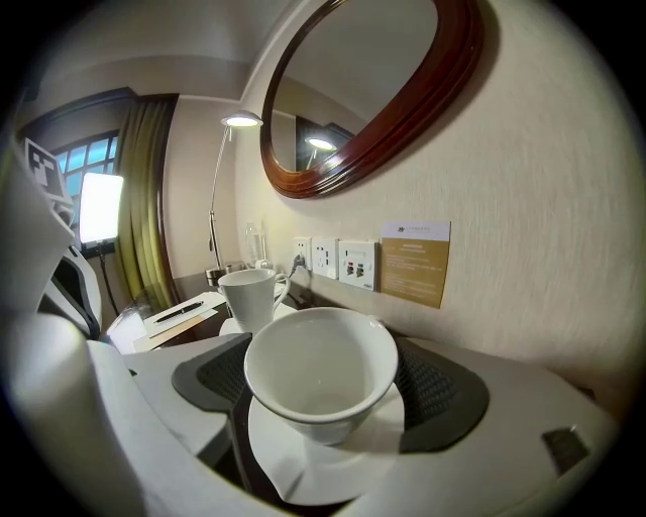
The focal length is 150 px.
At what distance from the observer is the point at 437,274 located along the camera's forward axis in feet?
0.58

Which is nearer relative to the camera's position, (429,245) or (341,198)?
(429,245)

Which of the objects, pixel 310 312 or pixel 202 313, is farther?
pixel 202 313

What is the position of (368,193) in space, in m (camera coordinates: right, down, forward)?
(0.075, -0.115, 0.240)

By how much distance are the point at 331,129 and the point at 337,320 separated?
1.132 ft

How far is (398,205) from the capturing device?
206 mm

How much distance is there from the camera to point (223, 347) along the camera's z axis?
6.0 centimetres

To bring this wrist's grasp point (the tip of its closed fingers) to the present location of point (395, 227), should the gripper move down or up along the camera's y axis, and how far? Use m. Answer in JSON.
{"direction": "up", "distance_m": 0.104}

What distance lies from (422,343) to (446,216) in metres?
0.17

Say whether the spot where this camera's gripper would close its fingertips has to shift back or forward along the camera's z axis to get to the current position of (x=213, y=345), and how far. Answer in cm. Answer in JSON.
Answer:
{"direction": "back", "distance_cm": 4.8}

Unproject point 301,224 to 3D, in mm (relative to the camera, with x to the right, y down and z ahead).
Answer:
(-66, -102, 415)

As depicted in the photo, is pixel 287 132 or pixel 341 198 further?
pixel 287 132

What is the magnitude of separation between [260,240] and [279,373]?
686 millimetres

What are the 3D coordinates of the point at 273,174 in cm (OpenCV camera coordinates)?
(-17.8, -29.8, 46.4)

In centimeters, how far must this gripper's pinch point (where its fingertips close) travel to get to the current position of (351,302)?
21.3

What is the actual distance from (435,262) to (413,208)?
0.08m

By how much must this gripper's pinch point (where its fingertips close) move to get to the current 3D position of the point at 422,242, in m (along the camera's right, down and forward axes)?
(0.141, -0.078, 0.081)

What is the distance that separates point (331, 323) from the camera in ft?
0.33

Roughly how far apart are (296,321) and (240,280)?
0.18 metres

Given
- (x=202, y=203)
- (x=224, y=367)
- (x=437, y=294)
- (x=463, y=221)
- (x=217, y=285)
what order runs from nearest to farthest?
(x=224, y=367)
(x=463, y=221)
(x=437, y=294)
(x=217, y=285)
(x=202, y=203)

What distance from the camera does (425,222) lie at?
18.0 cm

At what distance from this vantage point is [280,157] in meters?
0.44

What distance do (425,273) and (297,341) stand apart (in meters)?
0.19

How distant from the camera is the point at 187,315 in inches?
10.53

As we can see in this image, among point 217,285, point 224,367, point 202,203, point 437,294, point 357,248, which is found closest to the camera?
point 224,367

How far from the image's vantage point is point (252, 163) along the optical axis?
2.327ft

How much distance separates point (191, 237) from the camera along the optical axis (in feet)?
3.13
